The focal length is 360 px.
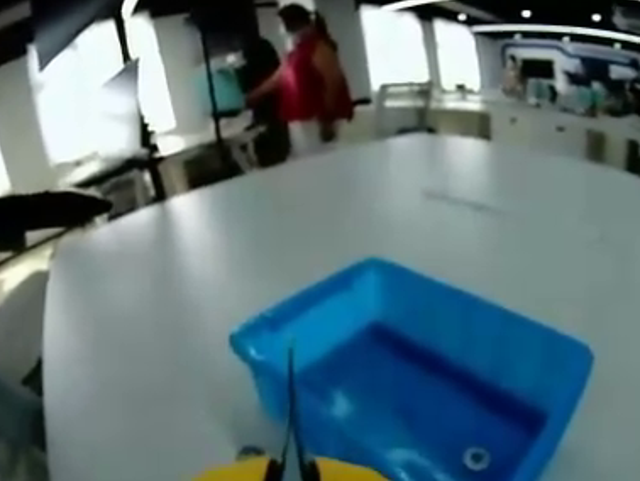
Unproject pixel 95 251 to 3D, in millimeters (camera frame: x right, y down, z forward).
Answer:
(-379, 10, 526)

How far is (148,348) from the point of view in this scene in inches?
10.63

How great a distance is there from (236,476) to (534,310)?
0.885 feet

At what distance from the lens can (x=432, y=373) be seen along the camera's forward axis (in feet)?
0.688

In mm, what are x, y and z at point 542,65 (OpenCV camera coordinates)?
(2956, -2392, 3683)

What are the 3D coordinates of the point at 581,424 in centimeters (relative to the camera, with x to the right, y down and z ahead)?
(16.0, 10.2, 15.1)

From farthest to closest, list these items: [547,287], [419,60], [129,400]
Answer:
[419,60], [547,287], [129,400]

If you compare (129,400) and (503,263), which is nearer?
(129,400)

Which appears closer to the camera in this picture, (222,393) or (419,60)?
(222,393)

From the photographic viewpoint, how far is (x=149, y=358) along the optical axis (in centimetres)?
25.8

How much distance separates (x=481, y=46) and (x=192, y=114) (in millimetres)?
5077

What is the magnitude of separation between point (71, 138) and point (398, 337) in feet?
13.905

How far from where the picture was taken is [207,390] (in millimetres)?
221

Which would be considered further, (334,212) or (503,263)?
(334,212)

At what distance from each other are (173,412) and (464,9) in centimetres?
611.7

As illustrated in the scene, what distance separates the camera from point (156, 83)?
3610 mm

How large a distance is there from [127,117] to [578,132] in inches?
96.16

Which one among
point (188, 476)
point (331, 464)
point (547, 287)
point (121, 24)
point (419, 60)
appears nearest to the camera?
point (331, 464)

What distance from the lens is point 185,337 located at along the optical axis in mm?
279

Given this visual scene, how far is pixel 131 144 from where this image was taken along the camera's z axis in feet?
2.643

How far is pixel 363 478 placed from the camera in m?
0.082

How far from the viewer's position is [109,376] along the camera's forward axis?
9.33 inches

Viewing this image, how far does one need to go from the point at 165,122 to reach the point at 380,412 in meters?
4.290
